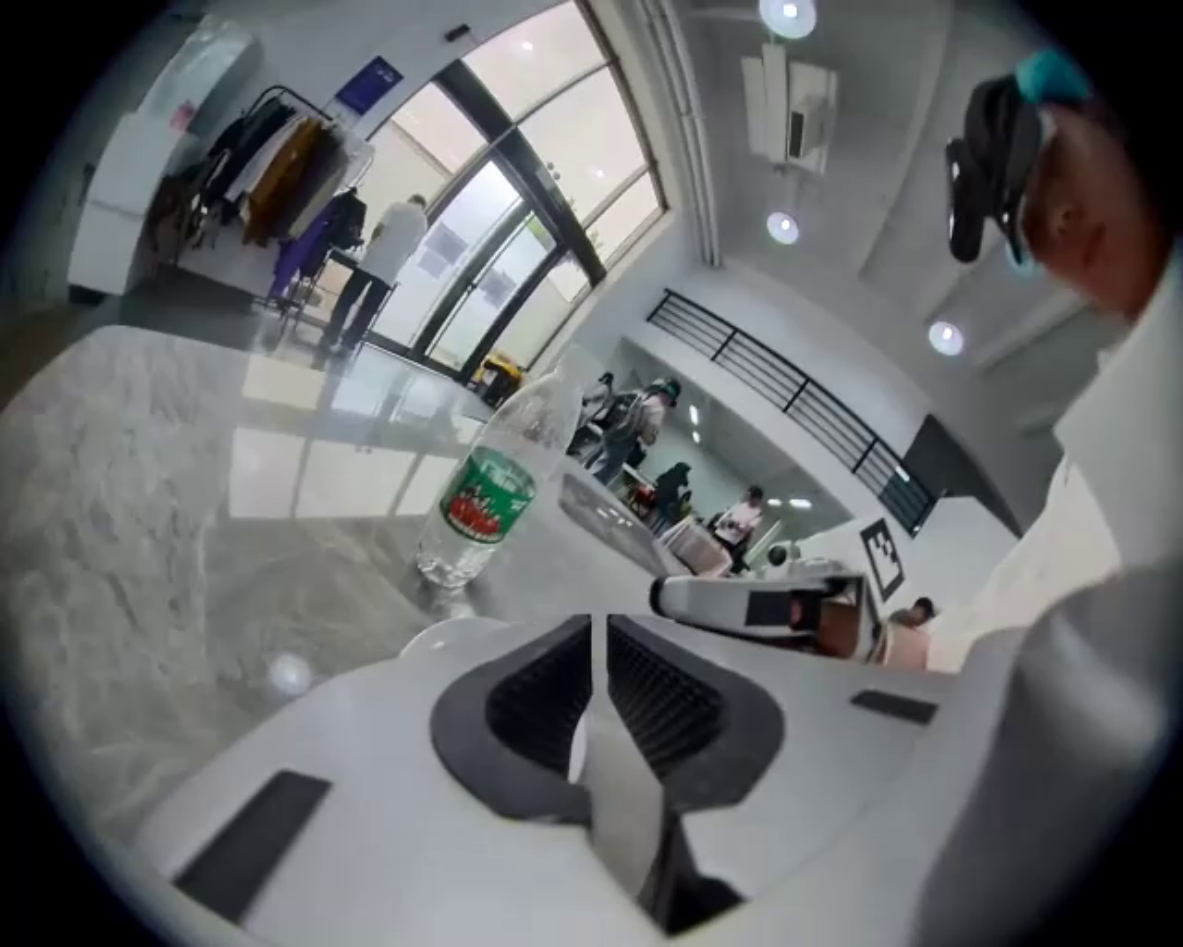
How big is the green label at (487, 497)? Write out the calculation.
Actual span: about 5.9 cm
Edge pixels: (454, 475), (517, 517)
Span in the image = sqrt((517 - 454)^2 + (517 - 475)^2) = 76 px
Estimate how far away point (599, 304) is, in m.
3.774
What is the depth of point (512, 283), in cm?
305.5
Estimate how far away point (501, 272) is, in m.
2.848
